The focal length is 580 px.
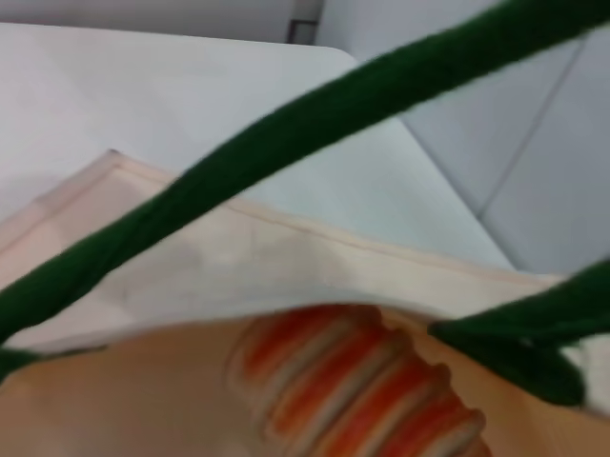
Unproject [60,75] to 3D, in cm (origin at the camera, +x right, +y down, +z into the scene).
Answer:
(-23.9, -14.7, 55.5)

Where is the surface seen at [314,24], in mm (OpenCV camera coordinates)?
(4, -292, 824)

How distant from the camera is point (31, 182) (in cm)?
43.9

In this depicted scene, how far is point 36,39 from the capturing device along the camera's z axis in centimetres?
59.3

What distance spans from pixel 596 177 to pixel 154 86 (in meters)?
0.41

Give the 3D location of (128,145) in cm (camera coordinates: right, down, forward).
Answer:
(-15.7, -7.3, 49.8)

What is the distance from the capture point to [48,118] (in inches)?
19.74

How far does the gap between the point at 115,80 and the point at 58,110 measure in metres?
0.08

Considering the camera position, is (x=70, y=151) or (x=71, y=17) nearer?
(x=70, y=151)

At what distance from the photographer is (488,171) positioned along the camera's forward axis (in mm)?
528

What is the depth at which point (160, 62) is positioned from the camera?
617mm

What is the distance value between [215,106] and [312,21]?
0.31 m

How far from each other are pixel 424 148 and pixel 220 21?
327 mm

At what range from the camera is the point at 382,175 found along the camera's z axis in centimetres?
55.3

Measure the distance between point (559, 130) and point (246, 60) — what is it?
1.190 ft

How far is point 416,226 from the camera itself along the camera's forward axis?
1.659 feet

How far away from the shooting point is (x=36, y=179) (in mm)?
443

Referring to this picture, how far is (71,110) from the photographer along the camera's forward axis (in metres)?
0.52

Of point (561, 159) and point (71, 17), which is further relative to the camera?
point (71, 17)

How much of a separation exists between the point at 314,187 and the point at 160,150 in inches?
5.41
